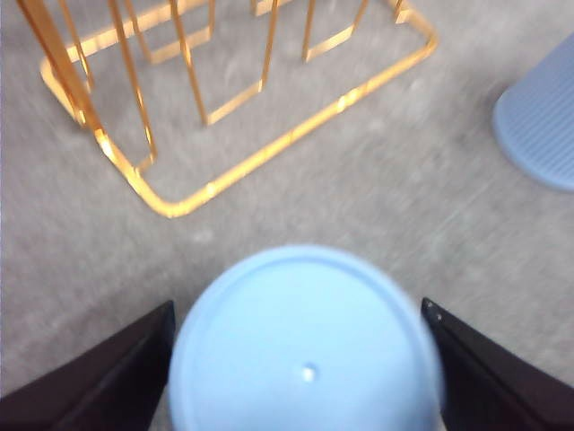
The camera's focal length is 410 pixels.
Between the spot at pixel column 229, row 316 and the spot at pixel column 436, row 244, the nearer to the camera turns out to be the spot at pixel column 229, row 316.
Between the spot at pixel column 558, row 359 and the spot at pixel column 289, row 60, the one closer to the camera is the spot at pixel column 558, row 359.
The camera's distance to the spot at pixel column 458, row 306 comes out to 21.3 centimetres.
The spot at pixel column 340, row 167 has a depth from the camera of 24.1 centimetres.
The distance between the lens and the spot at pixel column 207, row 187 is 22.4 centimetres.
